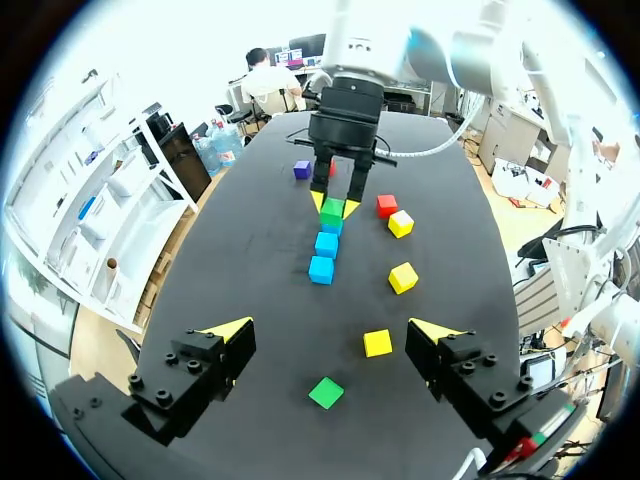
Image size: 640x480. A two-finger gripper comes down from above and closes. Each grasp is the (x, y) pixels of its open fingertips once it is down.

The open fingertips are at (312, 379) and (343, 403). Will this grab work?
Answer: Yes

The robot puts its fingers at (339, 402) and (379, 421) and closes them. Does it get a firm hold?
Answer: No

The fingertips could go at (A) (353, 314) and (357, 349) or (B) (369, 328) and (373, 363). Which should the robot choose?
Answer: B

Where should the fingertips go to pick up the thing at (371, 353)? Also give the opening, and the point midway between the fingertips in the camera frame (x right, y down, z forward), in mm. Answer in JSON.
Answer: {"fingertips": [[356, 347], [395, 342]], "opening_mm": 53, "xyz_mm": [62, 134, 253]}

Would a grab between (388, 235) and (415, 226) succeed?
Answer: Yes

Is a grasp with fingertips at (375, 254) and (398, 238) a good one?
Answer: No

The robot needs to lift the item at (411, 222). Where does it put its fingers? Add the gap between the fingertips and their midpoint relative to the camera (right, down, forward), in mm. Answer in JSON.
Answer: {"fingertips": [[384, 228], [414, 226]], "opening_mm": 56, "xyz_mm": [123, -30, 355]}

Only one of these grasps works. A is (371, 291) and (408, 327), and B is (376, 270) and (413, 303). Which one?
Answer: B

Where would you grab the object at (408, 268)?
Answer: [[385, 263], [417, 301]]

